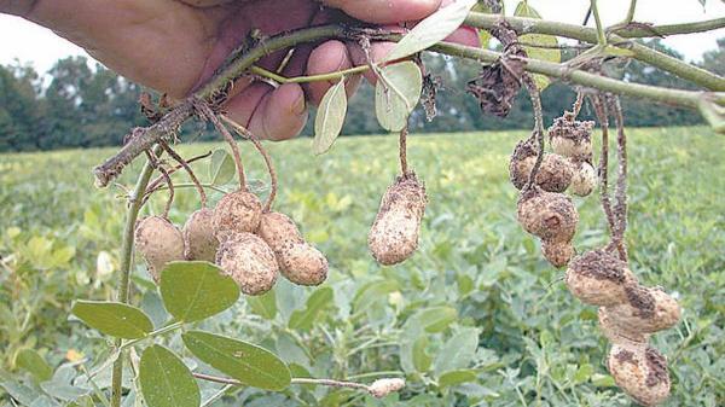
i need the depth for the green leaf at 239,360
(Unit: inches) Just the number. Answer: 18.6
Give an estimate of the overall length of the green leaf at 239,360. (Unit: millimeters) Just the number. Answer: 45
